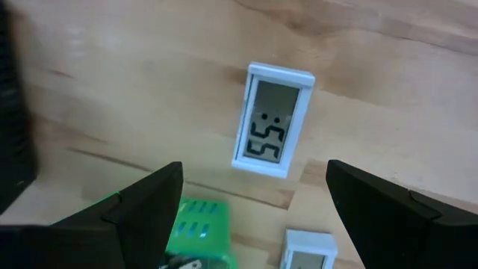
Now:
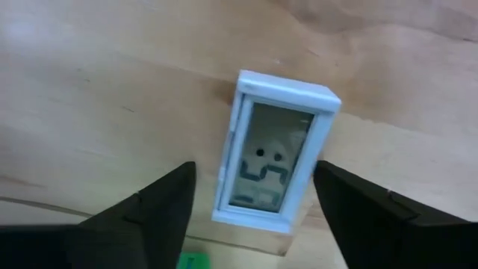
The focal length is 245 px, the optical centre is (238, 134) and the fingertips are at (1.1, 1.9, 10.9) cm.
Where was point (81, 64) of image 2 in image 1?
[151, 59]
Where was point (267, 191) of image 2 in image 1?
[270, 146]
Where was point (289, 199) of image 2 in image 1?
[285, 152]
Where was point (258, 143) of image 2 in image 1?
[263, 110]
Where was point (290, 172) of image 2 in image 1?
[285, 131]
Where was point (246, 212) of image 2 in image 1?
[255, 162]
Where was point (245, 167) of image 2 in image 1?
[254, 127]
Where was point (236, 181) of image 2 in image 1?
[248, 138]
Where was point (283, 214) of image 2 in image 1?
[282, 164]
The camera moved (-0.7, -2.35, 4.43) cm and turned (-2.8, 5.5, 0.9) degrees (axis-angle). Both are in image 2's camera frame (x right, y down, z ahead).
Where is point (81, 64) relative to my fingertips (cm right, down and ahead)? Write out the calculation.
Same point in image 1: (151, 59)
Lens distortion: small
With the camera's turn undone = (151, 59) rotated by (2.8, -5.5, -0.9) degrees = (120, 44)
Parallax in x = 120 − 81 = 39 px
Pixels from centre = 120 − 238 = -118 px
Depth = (focal length × move right − pixels from centre × move ahead) ÷ parallax = (245 × (-0.7) − (-118) × 4.43) ÷ 39 = (-171.5 − (-522.74)) ÷ 39 = 351.24 ÷ 39 = 9.0 cm
Right of the camera = (x − centre x) × depth ÷ focal length = (81 − 238) × 9.0 ÷ 245 = -5.8 cm
Down from the camera = (y − centre y) × depth ÷ focal length = (64 − 134) × 9.0 ÷ 245 = -2.6 cm
Offset = (right, down, depth) − fingertips = (-5.8, -2.6, 9.0) − (1.1, 1.9, 10.9) = (-6.9, -4.5, -1.9) cm
Between the fingers? no
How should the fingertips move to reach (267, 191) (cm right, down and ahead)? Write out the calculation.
Same point in image 1: (270, 146)
Lens distortion: small
With the camera's turn undone = (270, 146) rotated by (2.8, -5.5, -0.9) degrees = (246, 134)
Parallax in y = 134 − 191 = -57 px
Pixels from centre = 134 − 134 = 0 px
Depth = (focal length × move down − pixels from centre × move ahead) ÷ parallax = (245 × (-2.35) − 0 × 4.43) ÷ (-57) = (-575.75 − 0) ÷ (-57) = -575.75 ÷ (-57) = 10.1 cm
Right of the camera = (x − centre x) × depth ÷ focal length = (267 − 238) × 10.1 ÷ 245 = 1.2 cm
Down from the camera = (y − centre y) × depth ÷ focal length = (191 − 134) × 10.1 ÷ 245 = 2.3 cm
Offset = (right, down, depth) − fingertips = (1.2, 2.3, 10.1) − (1.1, 1.9, 10.9) = (0.1, 0.4, -0.8) cm
Between the fingers? yes
